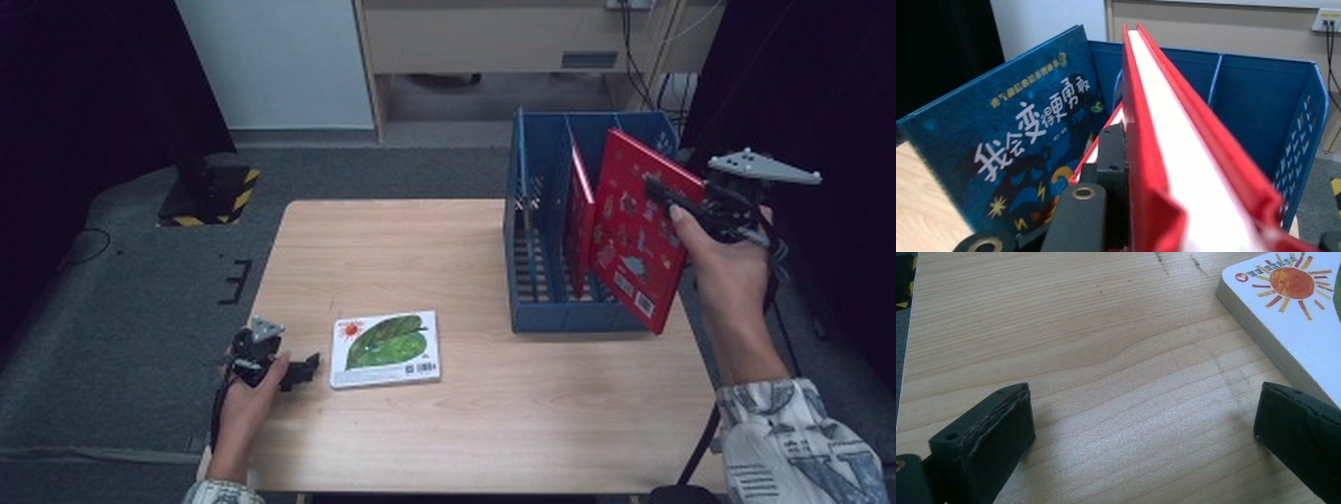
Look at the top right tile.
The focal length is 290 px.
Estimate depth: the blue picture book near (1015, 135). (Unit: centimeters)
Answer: 25.3 centimeters.
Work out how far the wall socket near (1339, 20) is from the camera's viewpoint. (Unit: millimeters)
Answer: 1113 millimeters.
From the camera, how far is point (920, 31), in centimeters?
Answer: 149.5 centimeters.
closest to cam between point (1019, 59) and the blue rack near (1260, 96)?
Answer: Point (1019, 59).
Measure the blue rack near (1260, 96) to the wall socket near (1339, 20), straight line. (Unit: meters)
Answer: 1.141 meters.
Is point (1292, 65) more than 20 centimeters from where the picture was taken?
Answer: Yes.
